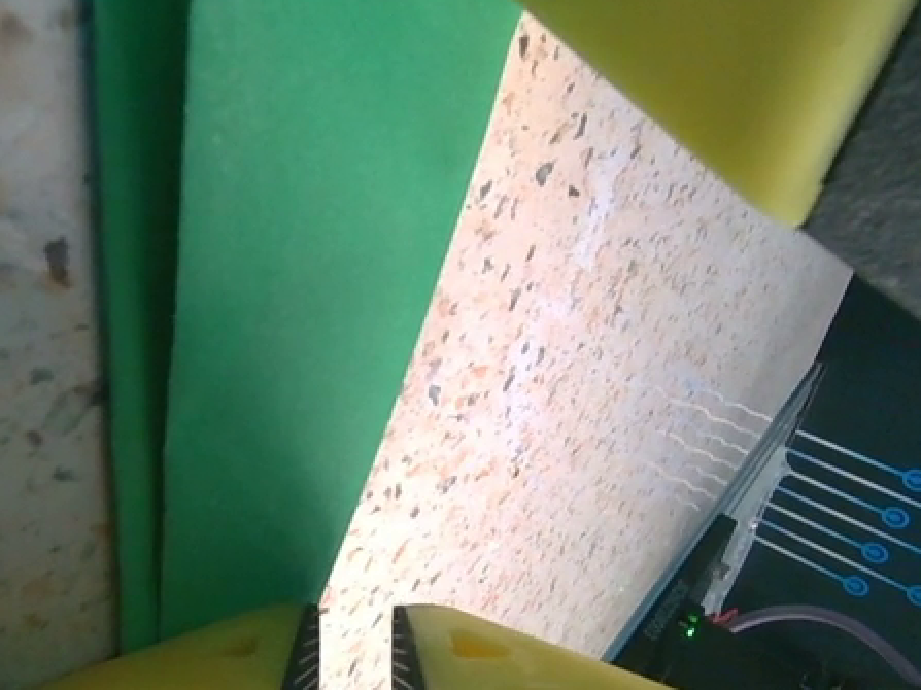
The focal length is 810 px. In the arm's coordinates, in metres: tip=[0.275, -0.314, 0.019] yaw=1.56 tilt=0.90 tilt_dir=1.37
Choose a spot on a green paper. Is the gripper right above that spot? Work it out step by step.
Green paper: at (301, 266)
Spot straight below the gripper: (298, 602)
Offset right in the picture ≈ 0.003 m
Offset up in the picture ≈ 0.046 m
Picture right, in the arm's axes = (cos(yaw), sin(yaw)) = (cos(1.56), sin(1.56)) = (0.011, 1.000)
Picture up, in the arm's axes = (-sin(yaw), cos(yaw)) = (-1.000, 0.011)
Move = offset right × picture right + offset up × picture up = 0.003 × (0.011, 1.000) + 0.046 × (-1.000, 0.011) = (-0.046, 0.004) m
New position = tip + move = (0.275, -0.314) + (-0.046, 0.004) = (0.229, -0.310) m
Length of the move = √((-0.046)² + 0.004²) = 0.046 m
Lined up (within 0.02 m)? 0.046 ≥ 0.02, so no
